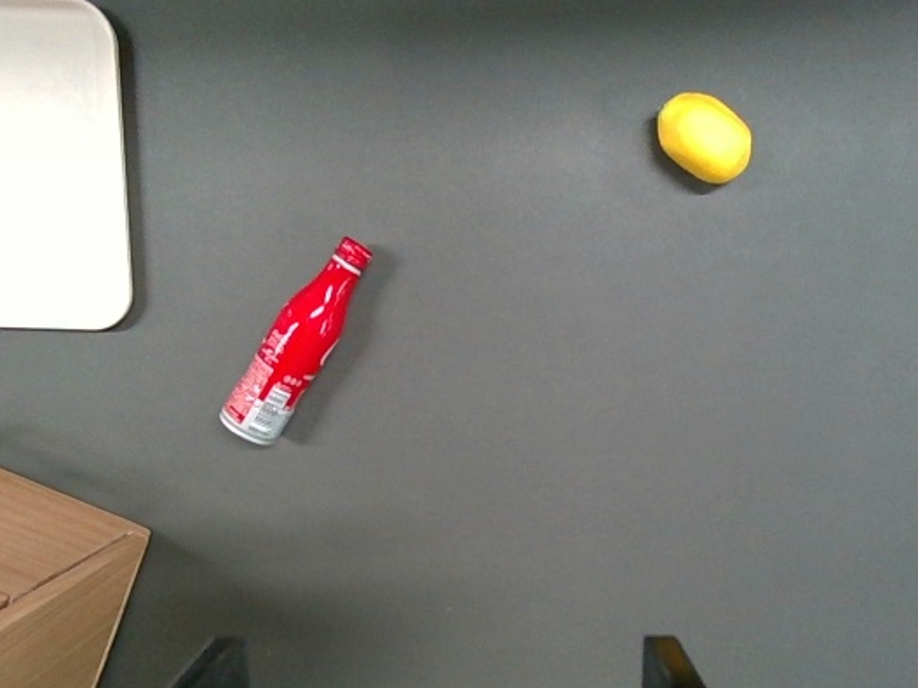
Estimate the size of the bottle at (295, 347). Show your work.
Real span ≈ 18.6 cm
Edge pixels: (243, 436), (357, 245)
Apparent span = sqrt((357 - 243)^2 + (436 - 245)^2) = 222 px
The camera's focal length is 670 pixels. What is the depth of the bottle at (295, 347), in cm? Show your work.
Depth = focal length * real span / apparent span = 670 * 18.6 / 222 = 56.1 cm
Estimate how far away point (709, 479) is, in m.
0.607
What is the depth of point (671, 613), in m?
0.628
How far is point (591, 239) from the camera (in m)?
0.575
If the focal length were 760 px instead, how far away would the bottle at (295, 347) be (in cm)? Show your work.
Depth = focal length * real span / apparent span = 760 * 18.6 / 222 = 63.7 cm
